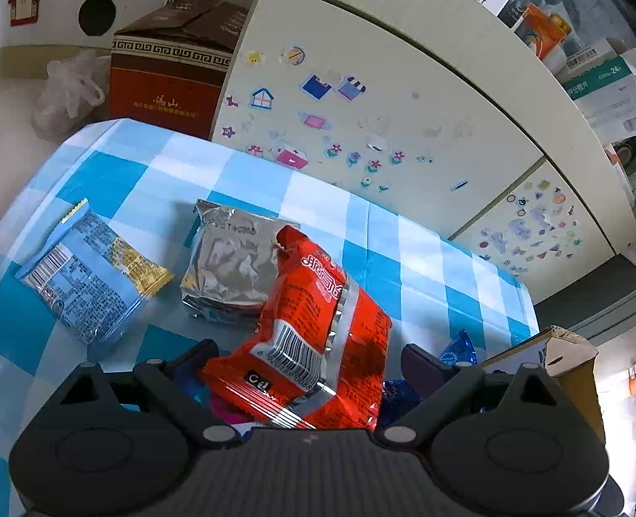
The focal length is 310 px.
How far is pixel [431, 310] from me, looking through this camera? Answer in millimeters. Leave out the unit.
245
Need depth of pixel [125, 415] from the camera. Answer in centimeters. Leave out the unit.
5.8
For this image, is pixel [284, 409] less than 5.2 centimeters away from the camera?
No.
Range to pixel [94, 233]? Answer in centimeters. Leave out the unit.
14.4
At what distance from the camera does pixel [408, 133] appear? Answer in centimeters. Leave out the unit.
22.3
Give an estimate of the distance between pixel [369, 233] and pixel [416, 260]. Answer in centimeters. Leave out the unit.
5.2
